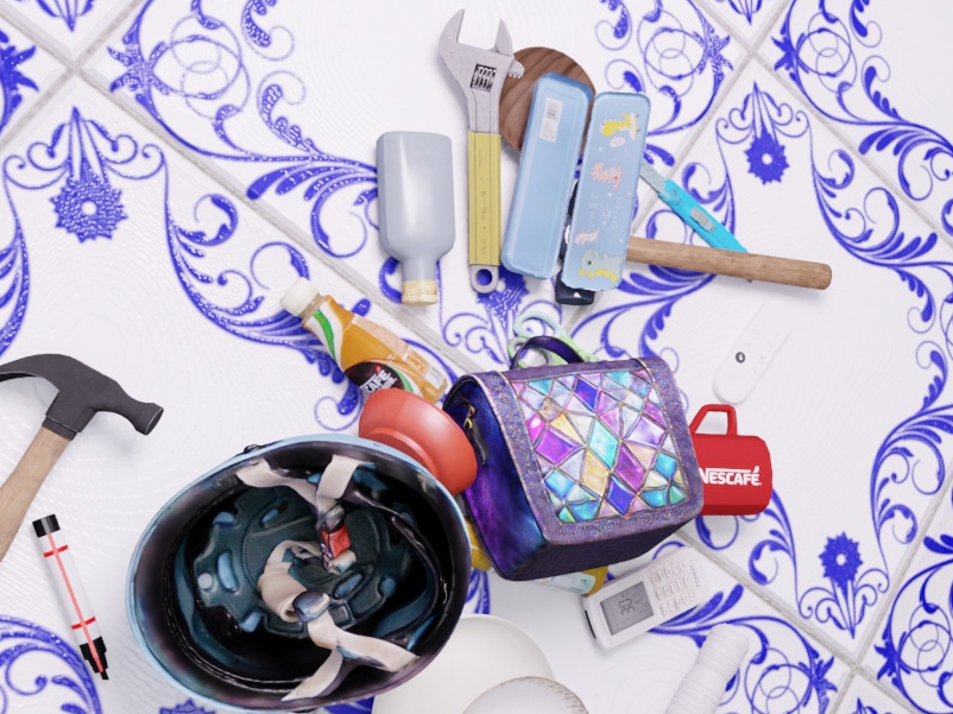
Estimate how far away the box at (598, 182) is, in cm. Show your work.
Endpoints: (609, 93), (569, 287)
True size ≈ 19.7 cm
Size in the image = √((609 - 569)² + (287 - 93)²) = 198 px
Focal length ≈ 1090 px
Distance from the camera = focal length · true size / size in the image = 1090 · 19.7 / 198 = 108.4 cm
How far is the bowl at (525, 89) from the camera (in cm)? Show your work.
Endpoints: (500, 135), (580, 65)
True size ≈ 10.8 cm
Size in the image = √((580 - 500)² + (135 - 65)²) = 106 px
Distance from the camera = focal length · true size / size in the image = 1090 · 10.8 / 106 = 111.1 cm
